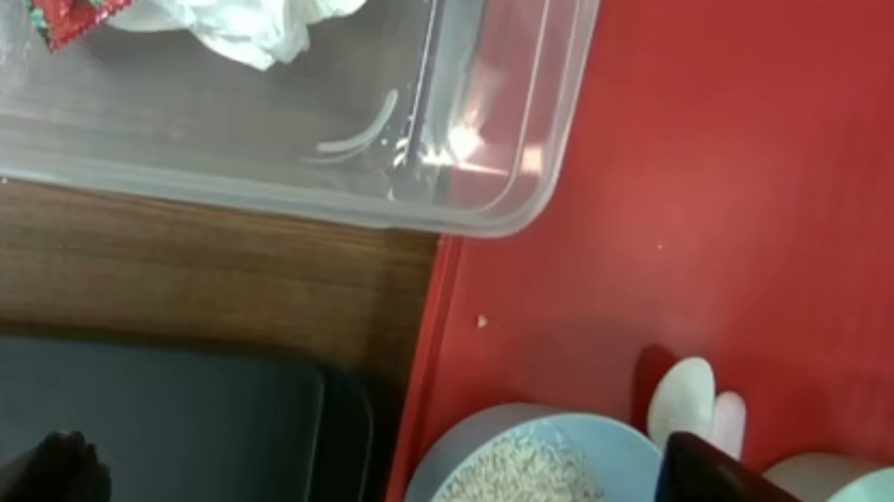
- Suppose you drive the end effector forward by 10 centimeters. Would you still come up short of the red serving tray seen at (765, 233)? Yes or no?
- yes
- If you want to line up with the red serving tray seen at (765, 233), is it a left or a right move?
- right
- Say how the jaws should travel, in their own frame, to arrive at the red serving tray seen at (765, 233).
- 18.1 centimeters right, then 7.8 centimeters down, then 22.3 centimeters forward
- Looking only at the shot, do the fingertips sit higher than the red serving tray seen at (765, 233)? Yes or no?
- no
